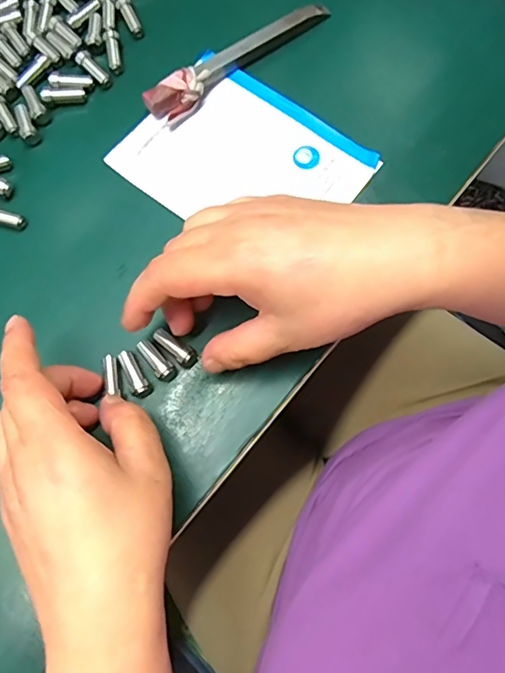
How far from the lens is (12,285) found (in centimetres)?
31.5

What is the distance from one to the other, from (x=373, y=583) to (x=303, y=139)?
256 millimetres

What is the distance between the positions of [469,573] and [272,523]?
0.240 metres

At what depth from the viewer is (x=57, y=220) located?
32.3 cm

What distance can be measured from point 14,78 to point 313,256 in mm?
260

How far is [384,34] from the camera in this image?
1.364 ft

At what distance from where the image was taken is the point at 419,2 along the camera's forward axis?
38.4 cm

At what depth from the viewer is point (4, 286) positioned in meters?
0.315

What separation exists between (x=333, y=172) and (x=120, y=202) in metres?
0.133

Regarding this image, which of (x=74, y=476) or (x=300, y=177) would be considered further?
(x=300, y=177)

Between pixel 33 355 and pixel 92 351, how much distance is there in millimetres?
54

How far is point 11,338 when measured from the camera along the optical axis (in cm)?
24.5

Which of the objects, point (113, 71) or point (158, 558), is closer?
point (158, 558)

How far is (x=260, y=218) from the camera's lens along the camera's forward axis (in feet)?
0.759

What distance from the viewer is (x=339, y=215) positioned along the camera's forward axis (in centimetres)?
23.5

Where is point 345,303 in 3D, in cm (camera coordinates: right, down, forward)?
(4.1, -1.4, 22.6)

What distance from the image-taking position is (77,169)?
333 millimetres

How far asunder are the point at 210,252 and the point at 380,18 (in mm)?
304

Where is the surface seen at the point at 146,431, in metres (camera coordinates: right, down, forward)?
(-0.051, 0.045, 0.249)

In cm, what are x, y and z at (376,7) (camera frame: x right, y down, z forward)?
(9.7, -25.6, 40.4)

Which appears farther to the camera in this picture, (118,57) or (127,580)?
(118,57)

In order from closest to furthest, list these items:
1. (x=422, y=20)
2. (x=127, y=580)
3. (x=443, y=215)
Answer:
(x=127, y=580), (x=443, y=215), (x=422, y=20)

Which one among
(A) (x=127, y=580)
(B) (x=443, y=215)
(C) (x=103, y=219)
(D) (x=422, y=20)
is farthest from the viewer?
(D) (x=422, y=20)
